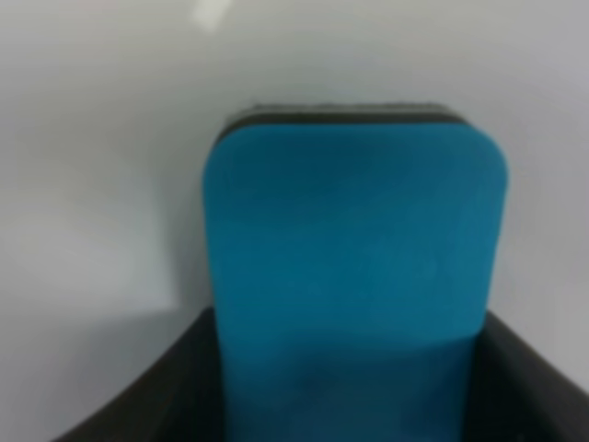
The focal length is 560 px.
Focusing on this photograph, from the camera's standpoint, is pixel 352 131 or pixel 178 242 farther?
pixel 178 242

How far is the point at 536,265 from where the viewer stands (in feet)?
0.387

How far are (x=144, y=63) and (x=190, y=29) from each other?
0.010 metres

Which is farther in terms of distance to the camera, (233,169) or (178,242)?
(178,242)

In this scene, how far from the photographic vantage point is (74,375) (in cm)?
12.3

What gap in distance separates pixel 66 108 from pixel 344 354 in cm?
6.9

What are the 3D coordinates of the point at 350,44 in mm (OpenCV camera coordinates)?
(9, -33, 103)

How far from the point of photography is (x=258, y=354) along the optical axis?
0.103 m

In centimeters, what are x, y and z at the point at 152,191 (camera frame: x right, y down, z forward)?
(-2.9, -0.6, 11.0)

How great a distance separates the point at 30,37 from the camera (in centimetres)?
10.1

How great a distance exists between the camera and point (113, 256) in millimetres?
114

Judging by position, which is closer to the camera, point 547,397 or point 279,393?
point 547,397

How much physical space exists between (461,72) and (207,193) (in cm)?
5.3

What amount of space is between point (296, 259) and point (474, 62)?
0.162 ft

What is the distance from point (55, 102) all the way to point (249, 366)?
0.061m

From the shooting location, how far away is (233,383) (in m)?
0.105

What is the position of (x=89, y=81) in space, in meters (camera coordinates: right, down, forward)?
(-0.039, -0.026, 0.104)

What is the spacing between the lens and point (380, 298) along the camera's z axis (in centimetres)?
9.9

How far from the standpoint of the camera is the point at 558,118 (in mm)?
108

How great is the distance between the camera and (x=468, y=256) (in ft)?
0.318

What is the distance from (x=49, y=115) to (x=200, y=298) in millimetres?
46
